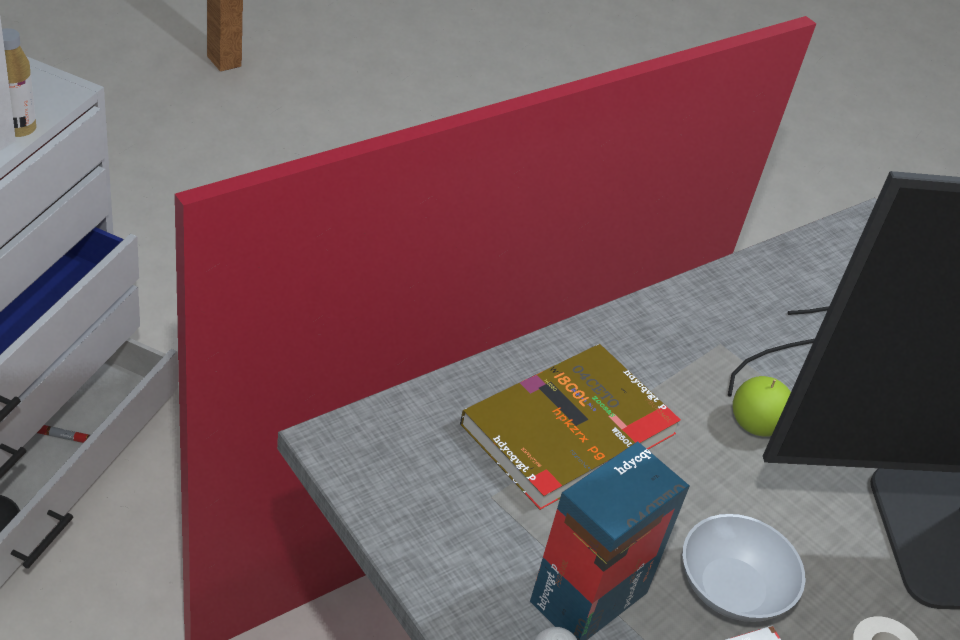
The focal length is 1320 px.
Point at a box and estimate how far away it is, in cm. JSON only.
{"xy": [607, 541], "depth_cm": 106.4}
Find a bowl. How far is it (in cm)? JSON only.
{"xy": [743, 567], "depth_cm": 125.1}
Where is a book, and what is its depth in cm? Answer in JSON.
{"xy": [567, 423], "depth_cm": 132.7}
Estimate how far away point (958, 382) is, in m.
1.15
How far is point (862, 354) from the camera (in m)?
1.12
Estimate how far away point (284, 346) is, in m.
1.52
